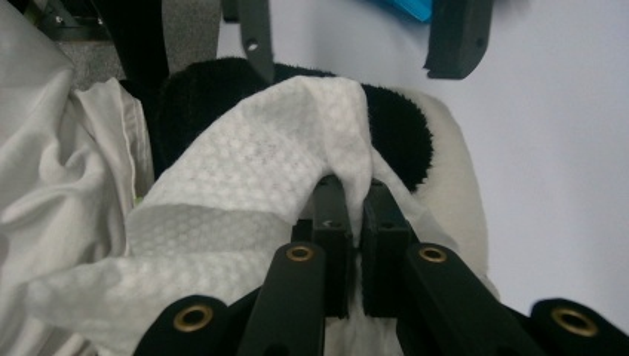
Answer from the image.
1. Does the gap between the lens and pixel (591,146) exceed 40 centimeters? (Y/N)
N.
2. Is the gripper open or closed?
Nearly closed, pinching something
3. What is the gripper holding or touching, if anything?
It is holding a thin white textured cloth or wipe.
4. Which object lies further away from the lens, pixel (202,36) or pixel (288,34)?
Pixel (202,36).
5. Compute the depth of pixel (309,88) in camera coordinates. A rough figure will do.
Around 10 centimeters.
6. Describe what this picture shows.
A black gripper with brass-coloured rings on it is in front of a white textured cloth, with a fuzzy black and off-white object behind it on a pale surface and more white fabric at the left.
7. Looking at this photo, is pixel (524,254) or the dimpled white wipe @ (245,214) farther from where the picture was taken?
Pixel (524,254).
